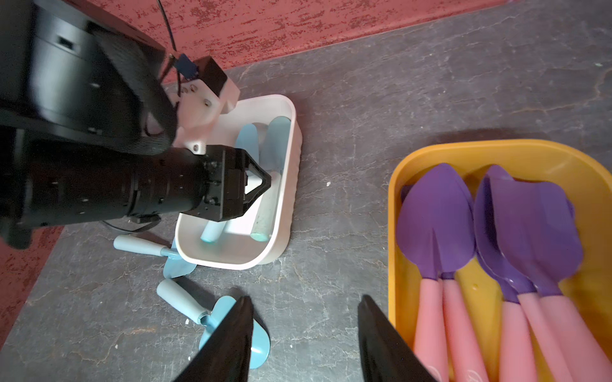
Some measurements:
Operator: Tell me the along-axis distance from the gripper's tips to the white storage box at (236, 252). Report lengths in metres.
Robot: 0.192 metres
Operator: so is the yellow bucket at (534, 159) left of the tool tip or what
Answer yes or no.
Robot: no
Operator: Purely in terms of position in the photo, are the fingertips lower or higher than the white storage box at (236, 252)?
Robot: lower
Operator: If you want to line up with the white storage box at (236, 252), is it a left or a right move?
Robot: left
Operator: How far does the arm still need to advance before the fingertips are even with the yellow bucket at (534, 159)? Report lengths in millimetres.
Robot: 131 millimetres
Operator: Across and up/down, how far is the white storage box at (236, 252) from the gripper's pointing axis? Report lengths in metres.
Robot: left: 0.103 metres; down: 0.145 metres
